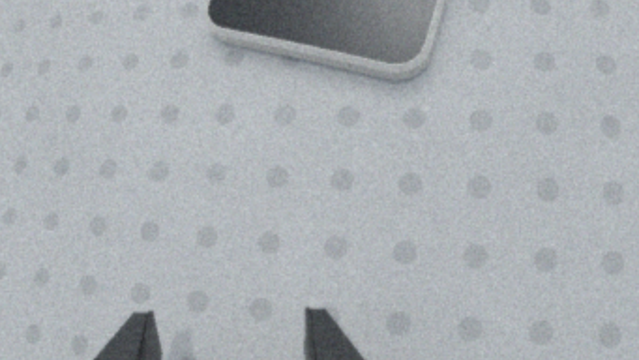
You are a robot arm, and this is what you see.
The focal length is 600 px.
1. Project the fingertip-to-point (132, 218) vector onto the approach axis: how long is it? No need to be exact.
Around 4 centimetres to go.
2. What's the left-right separation from the fingertips to point (81, 111)? No need to be exact.
That's 5 centimetres to the left.
3. Is the gripper's aim off point (132, 218) by no more than 2 centimetres?
no
4. How far does the hand need to go straight ahead to be even with point (81, 111)? No need to be exact.
Approximately 8 centimetres.
